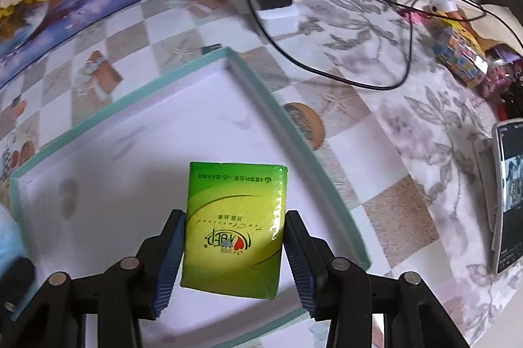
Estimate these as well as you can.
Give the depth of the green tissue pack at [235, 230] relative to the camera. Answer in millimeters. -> Roughly 108mm from the viewpoint.
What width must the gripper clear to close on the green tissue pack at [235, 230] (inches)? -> About 1.8in across.
